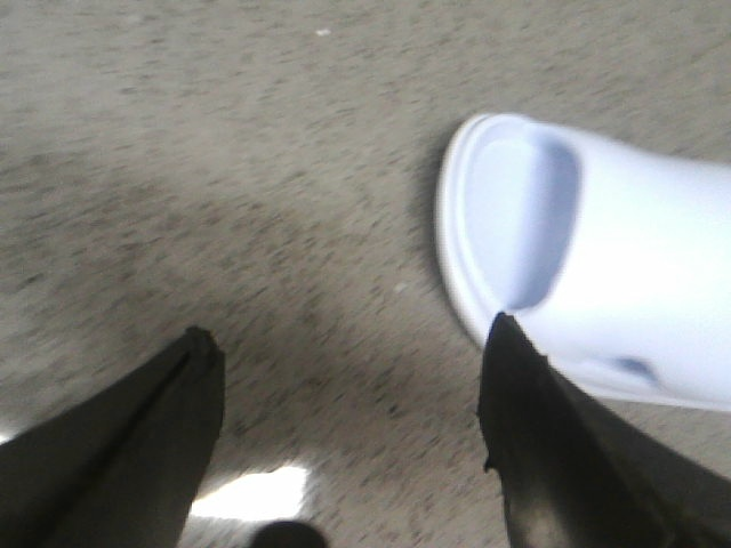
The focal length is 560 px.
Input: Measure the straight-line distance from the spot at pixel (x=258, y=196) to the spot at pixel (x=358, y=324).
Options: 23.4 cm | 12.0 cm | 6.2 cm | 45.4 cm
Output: 6.2 cm
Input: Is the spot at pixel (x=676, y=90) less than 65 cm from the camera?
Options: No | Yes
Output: Yes
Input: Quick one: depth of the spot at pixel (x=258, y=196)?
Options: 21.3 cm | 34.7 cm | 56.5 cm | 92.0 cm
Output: 21.3 cm
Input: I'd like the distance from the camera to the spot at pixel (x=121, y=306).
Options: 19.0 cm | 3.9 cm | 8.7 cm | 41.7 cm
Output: 19.0 cm
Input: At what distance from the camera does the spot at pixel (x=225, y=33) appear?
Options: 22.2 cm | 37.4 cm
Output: 22.2 cm
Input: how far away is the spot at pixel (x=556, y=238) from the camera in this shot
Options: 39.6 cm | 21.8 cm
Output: 21.8 cm
